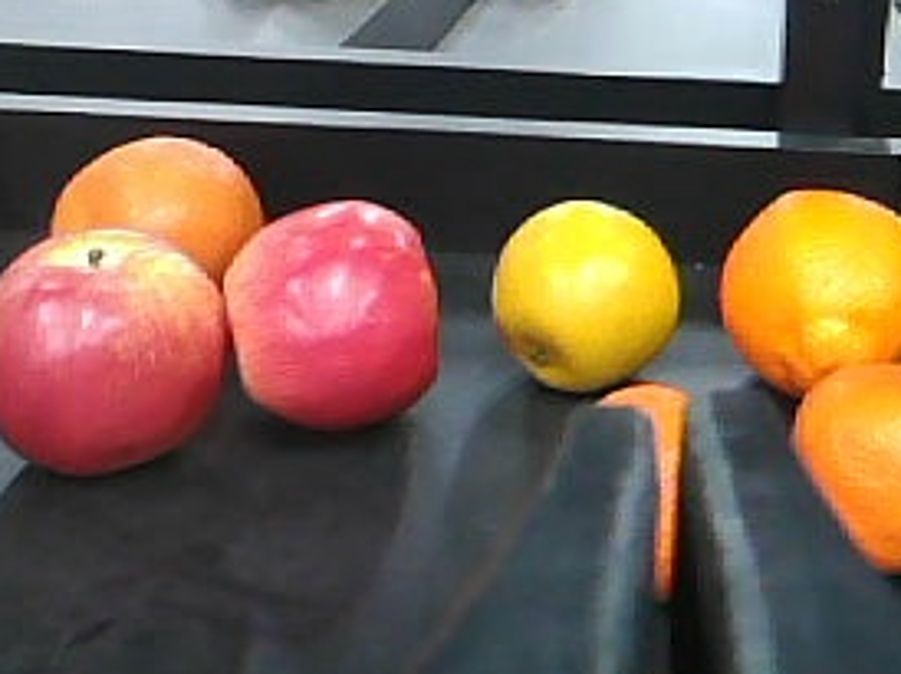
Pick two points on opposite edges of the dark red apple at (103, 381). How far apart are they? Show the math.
True size ≈ 9.1 cm
Endpoints: (79, 233), (118, 467)
Apparent size = sqrt((118 - 79)^2 + (467 - 233)^2) = 237 px
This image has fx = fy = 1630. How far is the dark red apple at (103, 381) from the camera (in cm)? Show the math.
Depth = focal length * true size / apparent size = 1630 * 9.1 / 237 = 62.6 cm
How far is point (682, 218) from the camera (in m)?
0.85
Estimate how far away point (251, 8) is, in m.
1.26
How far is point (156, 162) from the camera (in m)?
0.73
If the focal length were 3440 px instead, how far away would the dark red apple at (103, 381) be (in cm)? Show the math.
Depth = focal length * true size / apparent size = 3440 * 9.1 / 237 = 132.1 cm
